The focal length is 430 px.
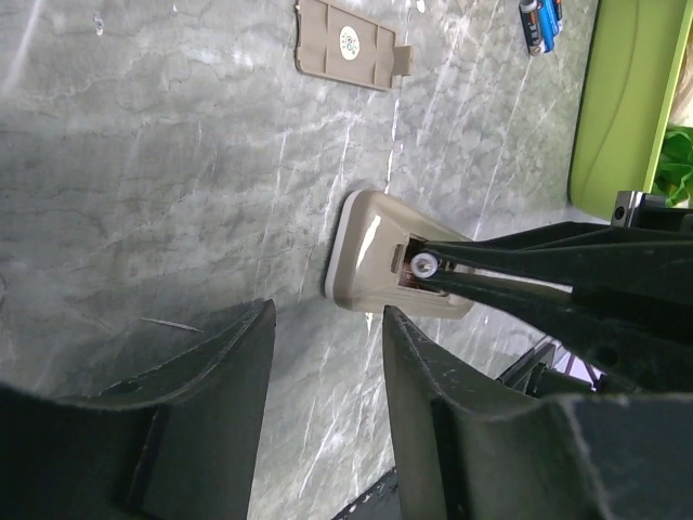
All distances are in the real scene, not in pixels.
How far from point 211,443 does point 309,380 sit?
4.08 inches

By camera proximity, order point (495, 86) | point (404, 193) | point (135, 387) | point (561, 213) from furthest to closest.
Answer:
1. point (561, 213)
2. point (495, 86)
3. point (404, 193)
4. point (135, 387)

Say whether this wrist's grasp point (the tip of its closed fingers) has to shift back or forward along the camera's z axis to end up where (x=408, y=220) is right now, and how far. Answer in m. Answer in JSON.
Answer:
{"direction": "forward", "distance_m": 0.027}

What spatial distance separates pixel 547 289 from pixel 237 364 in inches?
4.89

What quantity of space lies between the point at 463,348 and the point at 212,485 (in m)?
0.270

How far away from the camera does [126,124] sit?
0.103 metres

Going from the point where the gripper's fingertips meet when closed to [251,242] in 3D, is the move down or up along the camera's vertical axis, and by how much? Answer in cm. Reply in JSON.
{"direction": "up", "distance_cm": 2.5}

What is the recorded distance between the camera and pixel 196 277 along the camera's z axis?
0.419 feet

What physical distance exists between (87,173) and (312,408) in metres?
0.132

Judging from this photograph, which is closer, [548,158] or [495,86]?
[495,86]

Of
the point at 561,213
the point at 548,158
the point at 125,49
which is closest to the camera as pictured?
the point at 125,49

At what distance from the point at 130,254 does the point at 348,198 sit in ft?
0.287

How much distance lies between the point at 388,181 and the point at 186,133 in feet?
0.337

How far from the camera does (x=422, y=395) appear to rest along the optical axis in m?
0.075

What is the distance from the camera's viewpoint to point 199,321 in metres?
0.132

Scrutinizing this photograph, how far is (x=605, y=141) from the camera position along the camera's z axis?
43.2cm

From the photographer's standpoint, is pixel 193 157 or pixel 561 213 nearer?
pixel 193 157

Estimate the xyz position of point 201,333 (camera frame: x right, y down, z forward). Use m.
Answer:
(-0.045, 0.022, 0.133)

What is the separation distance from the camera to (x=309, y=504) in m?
0.203

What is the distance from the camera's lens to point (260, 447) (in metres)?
0.167

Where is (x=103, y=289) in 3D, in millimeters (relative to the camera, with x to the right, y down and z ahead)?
(-61, 7, 107)

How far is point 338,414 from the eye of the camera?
0.205 meters

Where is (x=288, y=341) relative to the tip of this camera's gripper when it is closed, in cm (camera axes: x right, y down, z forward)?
(-1.6, 1.3, 1.7)

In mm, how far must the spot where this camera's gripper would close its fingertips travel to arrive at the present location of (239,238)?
40

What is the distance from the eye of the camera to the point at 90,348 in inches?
4.23

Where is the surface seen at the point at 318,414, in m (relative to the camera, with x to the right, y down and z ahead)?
(-0.012, 0.069, 0.193)

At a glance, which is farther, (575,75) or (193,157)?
(575,75)
